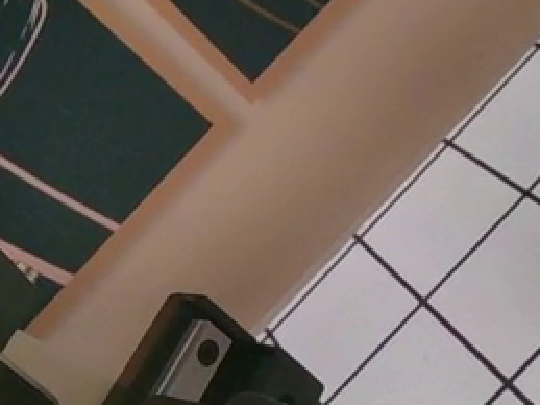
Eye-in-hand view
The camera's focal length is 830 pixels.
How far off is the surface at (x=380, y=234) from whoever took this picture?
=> 617 mm.
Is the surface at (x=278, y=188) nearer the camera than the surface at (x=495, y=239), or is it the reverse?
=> The surface at (x=495, y=239).
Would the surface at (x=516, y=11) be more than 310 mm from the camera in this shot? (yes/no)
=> Yes.
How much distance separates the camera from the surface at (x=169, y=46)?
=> 614 mm.
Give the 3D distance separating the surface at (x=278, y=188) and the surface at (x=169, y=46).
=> 141 mm.
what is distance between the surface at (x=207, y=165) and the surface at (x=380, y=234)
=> 145 mm.
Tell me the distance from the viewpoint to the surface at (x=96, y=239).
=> 647 mm.
